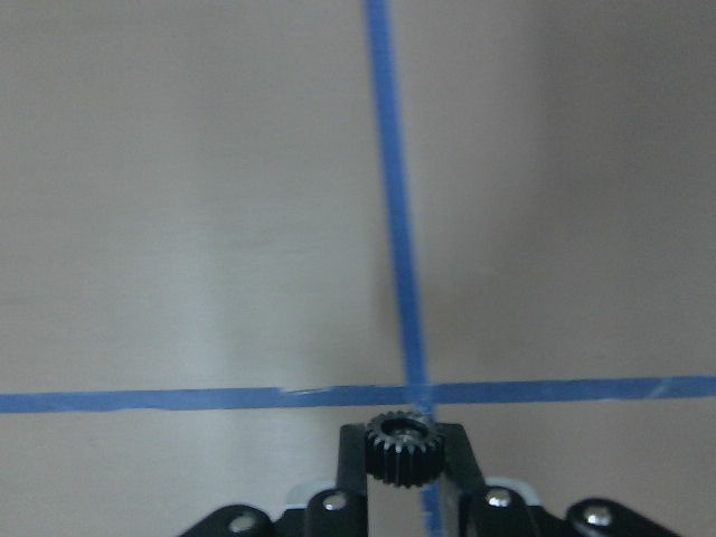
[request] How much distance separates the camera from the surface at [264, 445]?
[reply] The camera is 24.8 centimetres from the surface at [264, 445].
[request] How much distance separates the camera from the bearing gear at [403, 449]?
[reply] The camera is 14.2 centimetres from the bearing gear at [403, 449].
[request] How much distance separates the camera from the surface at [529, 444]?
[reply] The camera is 23.7 centimetres from the surface at [529, 444].
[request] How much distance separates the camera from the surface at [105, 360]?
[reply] The camera is 24.8 centimetres from the surface at [105, 360].
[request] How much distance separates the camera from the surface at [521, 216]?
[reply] The camera is 22.3 centimetres from the surface at [521, 216].
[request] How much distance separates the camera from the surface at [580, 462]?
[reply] The camera is 23.6 centimetres from the surface at [580, 462].
